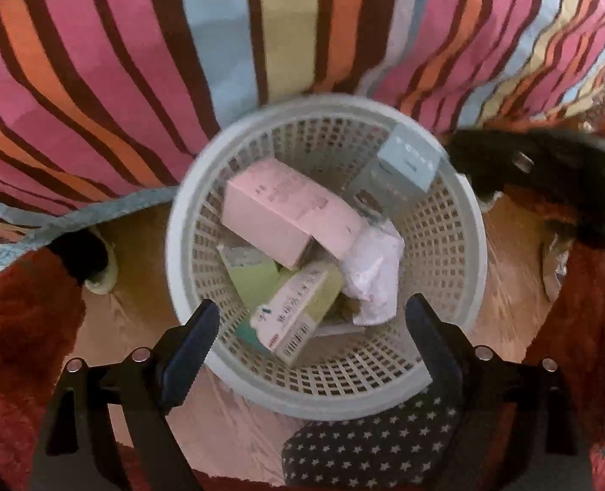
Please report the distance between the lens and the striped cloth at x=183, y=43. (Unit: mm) 95 mm
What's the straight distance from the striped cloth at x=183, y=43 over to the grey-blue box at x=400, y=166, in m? 0.160 m
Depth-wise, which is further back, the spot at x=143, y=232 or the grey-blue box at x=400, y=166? the spot at x=143, y=232
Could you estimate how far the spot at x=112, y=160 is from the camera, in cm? 15.8 cm
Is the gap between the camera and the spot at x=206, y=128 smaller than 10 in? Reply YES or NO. YES
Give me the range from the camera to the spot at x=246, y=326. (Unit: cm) 19.2 cm
